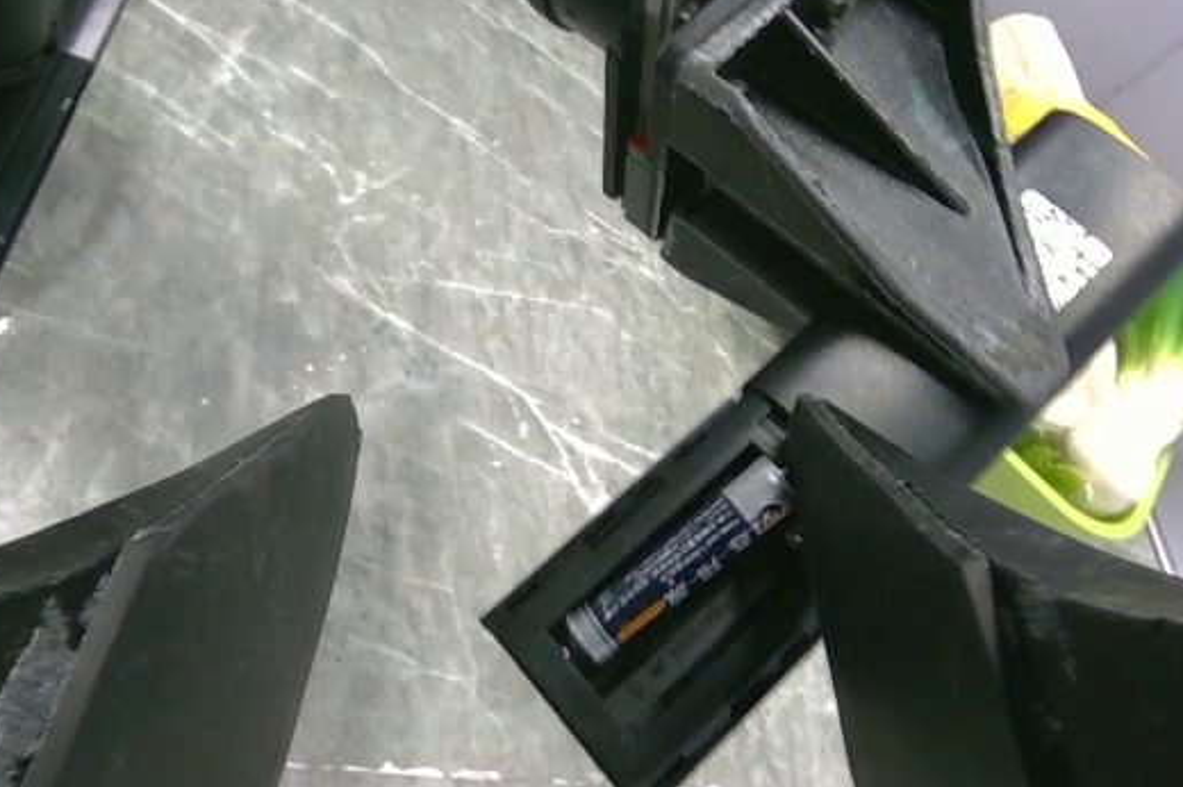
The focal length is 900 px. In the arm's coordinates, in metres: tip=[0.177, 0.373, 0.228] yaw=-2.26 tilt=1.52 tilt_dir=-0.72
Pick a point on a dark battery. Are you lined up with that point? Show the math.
Dark battery: pixel (749, 508)
Spot straight below the gripper: (276, 695)
Gap right in the image ≈ 0.029 m
Gap up in the image ≈ -0.013 m (as if seen from straight overhead; perspective puts the point's pixel above the landing spot)
Image right, in the arm's axes = (cos(yaw), sin(yaw)) = (cos(-2.26), sin(-2.26)) = (-0.636, -0.772)
Image up, in the arm's axes = (-sin(yaw), cos(yaw)) = (0.772, -0.636)
Move = gap right * image right + gap up * image up = 0.029 * (-0.636, -0.772) + (-0.013) * (0.772, -0.636) = (-0.028, -0.014) m
Goal = tip + move = (0.177, 0.373) + (-0.028, -0.014) = (0.149, 0.359) m
Length of the move = sqrt((-0.028)^2 + (-0.014)^2) = 0.031 m
Lined up (within 0.02 m)? 0.031 >= 0.02, so no
